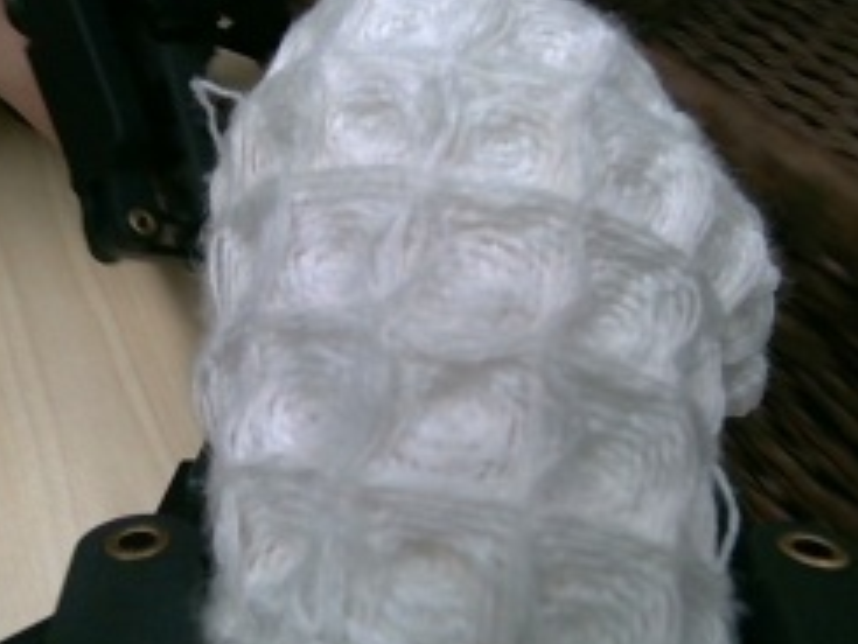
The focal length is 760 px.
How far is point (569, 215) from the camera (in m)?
0.067
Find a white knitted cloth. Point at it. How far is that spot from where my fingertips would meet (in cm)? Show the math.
Where the fingertips would meet: at (412, 404), depth ~ 11.2 cm
White knitted cloth: at (495, 274), depth ~ 6.5 cm
Ahead = object depth - fingertip depth = 6.5 - 11.2 = -4.7 cm
Right of the fingertips ~ 0.3 cm
Down from the fingertips ~ -1.4 cm
Distance = sqrt(ahead**2 + right**2 + down**2) = sqrt((-4.7)**2 + 0.3**2 + (-1.4)**2) = 4.9 cm
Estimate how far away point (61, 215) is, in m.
0.235
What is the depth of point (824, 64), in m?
0.274
